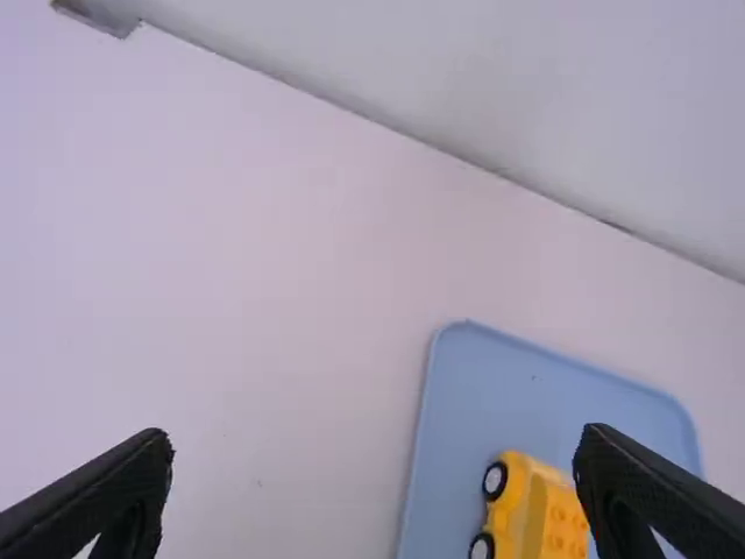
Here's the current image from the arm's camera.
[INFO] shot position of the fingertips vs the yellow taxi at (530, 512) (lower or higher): Higher.
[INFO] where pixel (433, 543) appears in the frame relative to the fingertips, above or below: Below.
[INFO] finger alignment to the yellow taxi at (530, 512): Right 3.9 in and down 7.2 in.
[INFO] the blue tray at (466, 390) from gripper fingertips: 11.1 in.
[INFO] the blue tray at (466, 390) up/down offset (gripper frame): Down 6.4 in.
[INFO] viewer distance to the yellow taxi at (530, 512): 11.3 in.
